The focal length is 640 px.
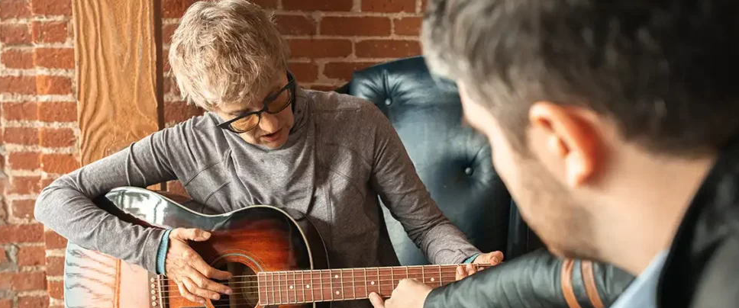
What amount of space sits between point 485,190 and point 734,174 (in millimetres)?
1380

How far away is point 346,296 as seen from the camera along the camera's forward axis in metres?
1.42

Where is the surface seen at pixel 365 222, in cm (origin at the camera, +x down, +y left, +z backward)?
(16, 1, -153)

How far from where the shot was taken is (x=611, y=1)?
1.51ft

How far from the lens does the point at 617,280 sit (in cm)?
80

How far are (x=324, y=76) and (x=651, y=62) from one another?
5.48 ft

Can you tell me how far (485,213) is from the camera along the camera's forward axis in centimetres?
187

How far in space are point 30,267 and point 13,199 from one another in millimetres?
235

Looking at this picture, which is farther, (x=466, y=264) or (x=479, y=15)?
(x=466, y=264)

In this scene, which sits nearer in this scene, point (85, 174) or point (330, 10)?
point (85, 174)

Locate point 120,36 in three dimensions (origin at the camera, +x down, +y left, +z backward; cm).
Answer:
(-30, 62, -161)

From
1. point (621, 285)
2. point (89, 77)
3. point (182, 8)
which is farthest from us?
point (182, 8)

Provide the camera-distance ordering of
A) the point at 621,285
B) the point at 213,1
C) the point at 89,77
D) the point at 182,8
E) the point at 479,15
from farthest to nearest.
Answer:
the point at 182,8 > the point at 89,77 > the point at 213,1 > the point at 621,285 > the point at 479,15

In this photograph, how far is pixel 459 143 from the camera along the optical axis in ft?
6.17

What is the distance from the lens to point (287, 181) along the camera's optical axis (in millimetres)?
1473

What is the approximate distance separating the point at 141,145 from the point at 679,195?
128 centimetres

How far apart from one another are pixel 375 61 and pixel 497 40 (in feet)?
5.30

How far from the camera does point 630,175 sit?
1.69 ft

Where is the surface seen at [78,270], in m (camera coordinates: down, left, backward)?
(0.27, 0.68, -1.51)

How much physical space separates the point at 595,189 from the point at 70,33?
1.80 meters

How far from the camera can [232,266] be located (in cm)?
145

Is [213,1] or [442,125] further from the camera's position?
[442,125]

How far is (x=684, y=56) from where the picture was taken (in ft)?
1.53
